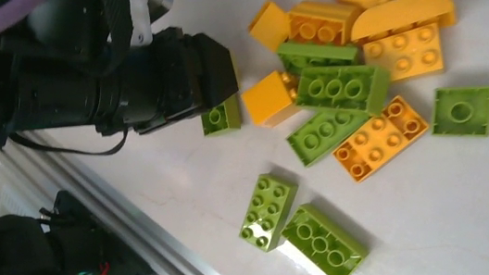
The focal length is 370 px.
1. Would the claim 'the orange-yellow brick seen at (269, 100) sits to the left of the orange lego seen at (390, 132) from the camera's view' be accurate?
yes
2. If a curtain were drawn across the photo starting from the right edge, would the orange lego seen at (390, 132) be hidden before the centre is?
yes
